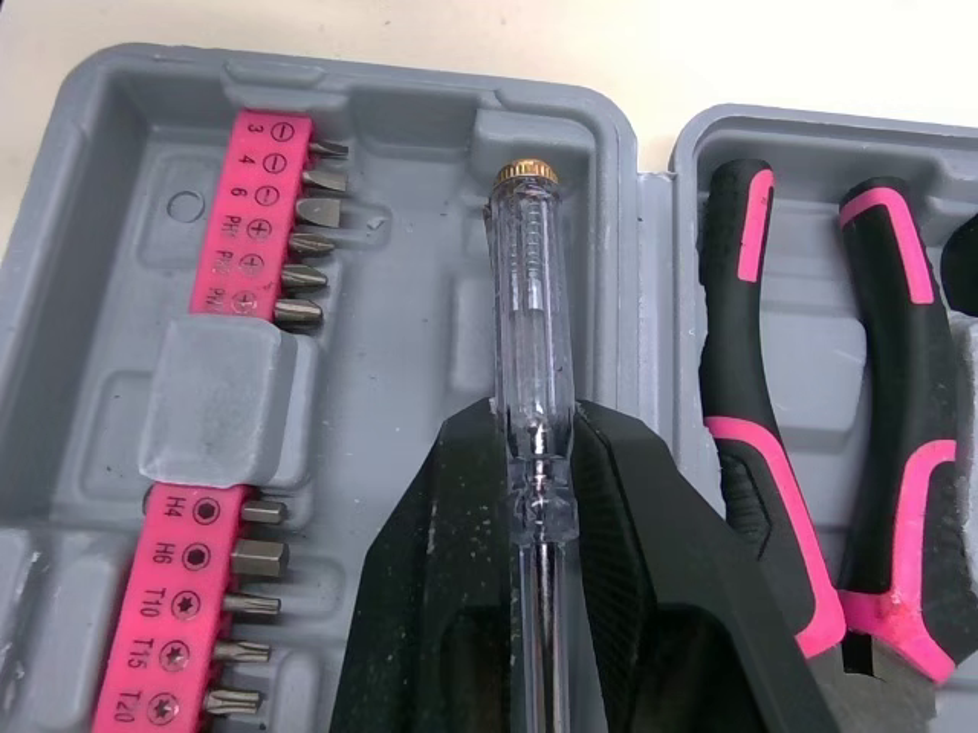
The real-world width of the pink bit strips is close to 0.016 m.
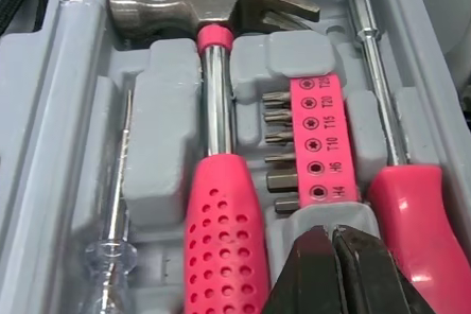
The real-world width of the bit strip is close to 0.015 m.
